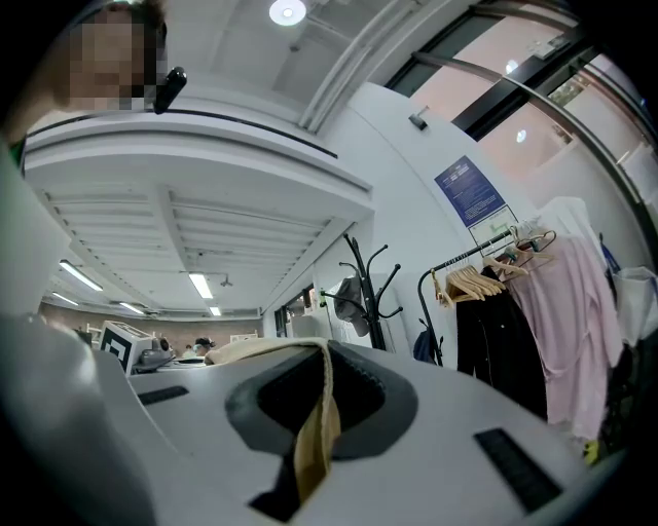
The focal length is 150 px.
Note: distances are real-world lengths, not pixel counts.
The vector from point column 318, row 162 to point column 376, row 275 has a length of 42.1 inches.
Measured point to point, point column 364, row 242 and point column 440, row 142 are 45.2 inches apart.
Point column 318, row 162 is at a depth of 47.1 inches.
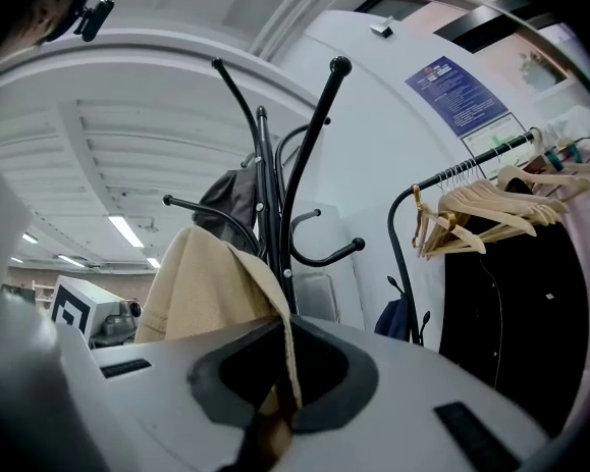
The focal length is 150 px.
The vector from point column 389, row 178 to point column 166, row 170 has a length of 78.4 inches.
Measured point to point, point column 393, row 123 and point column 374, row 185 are 14.0 inches apart.
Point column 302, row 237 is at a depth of 23.5 inches.
